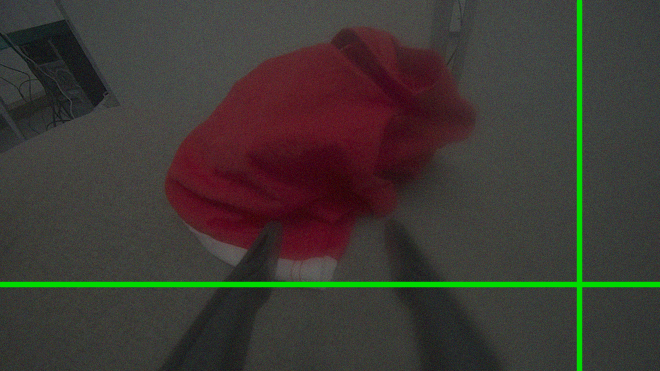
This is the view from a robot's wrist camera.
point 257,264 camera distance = 81 millimetres
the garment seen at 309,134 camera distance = 118 millimetres
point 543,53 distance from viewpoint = 438 millimetres
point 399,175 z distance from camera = 173 millimetres
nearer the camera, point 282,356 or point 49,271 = Point 282,356
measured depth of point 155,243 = 168 millimetres
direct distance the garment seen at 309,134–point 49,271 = 200 millimetres
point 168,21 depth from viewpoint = 597 millimetres
